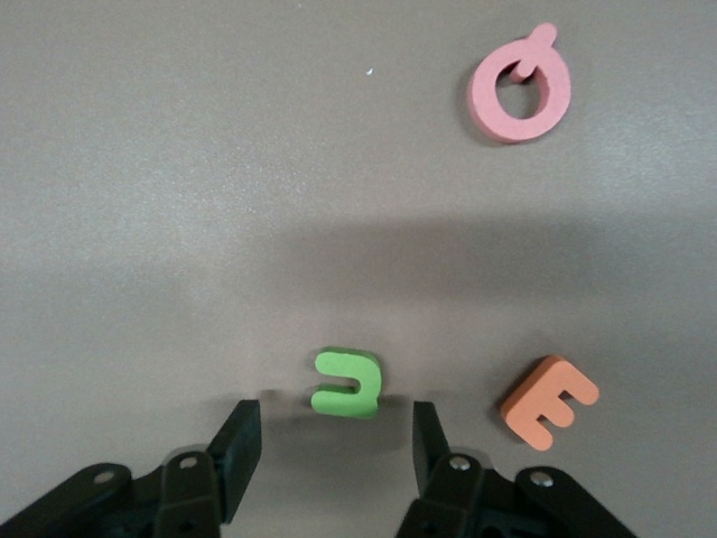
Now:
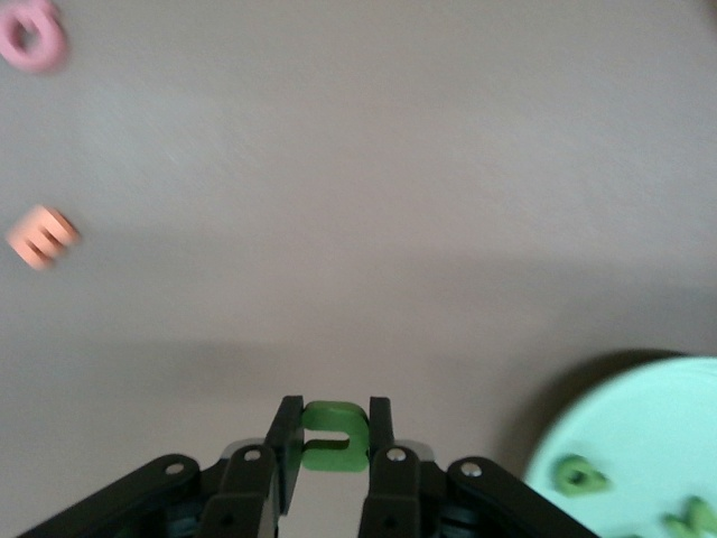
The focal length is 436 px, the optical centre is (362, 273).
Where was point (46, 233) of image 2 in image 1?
[562, 397]
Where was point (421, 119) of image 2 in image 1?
out of view
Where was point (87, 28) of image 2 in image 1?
[599, 63]
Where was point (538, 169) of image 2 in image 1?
out of view
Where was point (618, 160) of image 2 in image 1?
out of view
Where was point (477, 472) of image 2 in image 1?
on the gripper
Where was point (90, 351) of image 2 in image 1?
out of view
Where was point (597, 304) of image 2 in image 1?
out of view
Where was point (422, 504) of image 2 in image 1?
on the gripper
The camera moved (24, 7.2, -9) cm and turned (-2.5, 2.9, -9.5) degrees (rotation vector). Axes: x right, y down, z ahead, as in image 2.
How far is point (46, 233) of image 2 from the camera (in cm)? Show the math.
Match in image 1: (562, 397)
Lens distortion: small
With the camera's turn undone = (562, 397) rotated by (2.5, -2.9, 9.5) degrees = (513, 403)
Parallax in x = 513 - 46 = 467 px
Pixels from centre = 513 - 362 = 151 px
Depth = (focal length * move right - pixels from centre * move ahead) / parallax = (436 * 24 - 151 * (-9)) / 467 = (10464 - (-1359)) / 467 = 11823 / 467 = 25.3 cm
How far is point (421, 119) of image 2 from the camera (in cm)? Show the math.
Match in image 1: out of view, so can't triangulate
Estimated depth: about 25.1 cm
